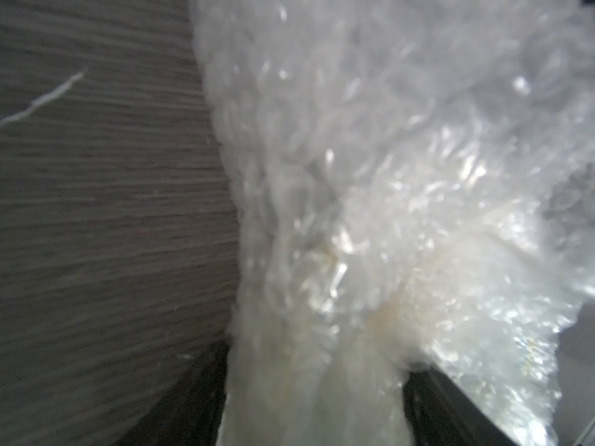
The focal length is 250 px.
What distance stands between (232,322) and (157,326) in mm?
25

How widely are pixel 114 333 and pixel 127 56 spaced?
0.258 feet

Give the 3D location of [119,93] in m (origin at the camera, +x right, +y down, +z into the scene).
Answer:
(-0.052, -0.036, 0.074)

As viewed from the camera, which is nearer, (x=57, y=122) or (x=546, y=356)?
(x=57, y=122)

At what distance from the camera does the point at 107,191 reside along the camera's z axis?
76 millimetres

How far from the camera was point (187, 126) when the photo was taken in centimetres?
8.3

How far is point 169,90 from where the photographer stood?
0.079 m

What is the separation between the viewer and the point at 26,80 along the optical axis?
0.065 meters

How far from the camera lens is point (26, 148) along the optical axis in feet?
0.218

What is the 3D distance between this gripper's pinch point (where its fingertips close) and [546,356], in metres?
0.114

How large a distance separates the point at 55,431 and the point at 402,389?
0.354 feet

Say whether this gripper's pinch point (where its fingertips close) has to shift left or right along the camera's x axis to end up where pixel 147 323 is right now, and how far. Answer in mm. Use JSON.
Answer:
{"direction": "left", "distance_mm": 53}

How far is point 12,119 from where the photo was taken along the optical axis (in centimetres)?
6.5

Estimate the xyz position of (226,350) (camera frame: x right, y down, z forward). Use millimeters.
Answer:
(-27, 45, 97)

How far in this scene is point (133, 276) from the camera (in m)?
0.081

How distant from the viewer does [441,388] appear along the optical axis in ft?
0.226

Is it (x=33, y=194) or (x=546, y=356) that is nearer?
(x=33, y=194)

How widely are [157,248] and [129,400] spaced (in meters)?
0.047

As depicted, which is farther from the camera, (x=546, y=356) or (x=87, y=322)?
(x=546, y=356)

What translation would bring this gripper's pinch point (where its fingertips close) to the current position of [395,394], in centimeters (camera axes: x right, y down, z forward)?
(3.1, 0.9, -0.8)

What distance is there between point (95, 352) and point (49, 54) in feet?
0.260

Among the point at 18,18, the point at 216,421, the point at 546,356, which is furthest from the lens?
the point at 546,356

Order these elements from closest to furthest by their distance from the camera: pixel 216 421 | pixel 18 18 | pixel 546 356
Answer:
pixel 18 18, pixel 216 421, pixel 546 356

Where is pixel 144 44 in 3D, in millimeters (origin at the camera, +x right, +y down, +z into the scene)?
(-46, -50, 75)

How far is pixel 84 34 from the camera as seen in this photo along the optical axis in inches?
2.71

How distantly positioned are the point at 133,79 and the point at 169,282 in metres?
0.060
